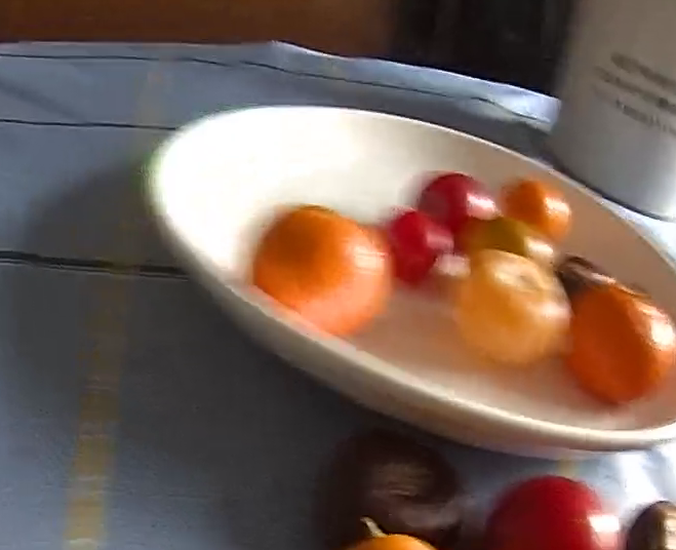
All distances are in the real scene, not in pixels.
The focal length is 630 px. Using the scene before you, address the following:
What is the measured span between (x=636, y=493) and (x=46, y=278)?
0.788 ft

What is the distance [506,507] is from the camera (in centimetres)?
15.4

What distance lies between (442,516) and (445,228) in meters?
0.144

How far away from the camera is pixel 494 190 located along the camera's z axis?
36.9 cm

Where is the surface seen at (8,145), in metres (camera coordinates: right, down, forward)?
(-0.185, -0.083, 0.329)

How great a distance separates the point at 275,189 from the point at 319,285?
124 millimetres

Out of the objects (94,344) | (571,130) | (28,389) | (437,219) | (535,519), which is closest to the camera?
(535,519)

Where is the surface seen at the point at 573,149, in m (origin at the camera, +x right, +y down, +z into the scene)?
(0.201, -0.110, 0.501)

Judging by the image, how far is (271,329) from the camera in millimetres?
178

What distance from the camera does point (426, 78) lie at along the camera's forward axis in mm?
628

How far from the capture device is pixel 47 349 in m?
0.196

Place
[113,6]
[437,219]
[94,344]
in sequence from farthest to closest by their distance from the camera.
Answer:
[113,6] > [437,219] > [94,344]

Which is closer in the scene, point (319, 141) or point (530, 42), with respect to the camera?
point (319, 141)

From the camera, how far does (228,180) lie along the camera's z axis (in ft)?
0.930

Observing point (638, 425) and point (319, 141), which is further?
point (319, 141)

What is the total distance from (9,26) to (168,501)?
1.107m

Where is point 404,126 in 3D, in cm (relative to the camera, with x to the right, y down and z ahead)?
(4.3, -9.0, 37.6)

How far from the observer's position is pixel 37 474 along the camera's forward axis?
153mm

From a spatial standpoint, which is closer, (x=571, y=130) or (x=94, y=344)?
(x=94, y=344)

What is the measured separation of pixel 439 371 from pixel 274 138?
0.165 meters

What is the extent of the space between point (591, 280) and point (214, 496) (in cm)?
18.9

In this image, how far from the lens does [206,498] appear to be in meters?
0.163

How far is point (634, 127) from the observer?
1.503ft
